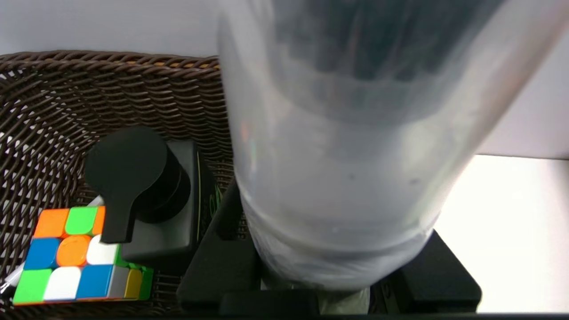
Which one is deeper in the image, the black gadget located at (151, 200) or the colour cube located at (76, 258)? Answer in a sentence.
That's the colour cube.
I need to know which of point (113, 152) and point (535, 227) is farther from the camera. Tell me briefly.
Point (535, 227), I'd say.
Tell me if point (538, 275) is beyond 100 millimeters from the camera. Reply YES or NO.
YES
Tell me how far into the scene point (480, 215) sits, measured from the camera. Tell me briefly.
Roughly 248 millimeters.
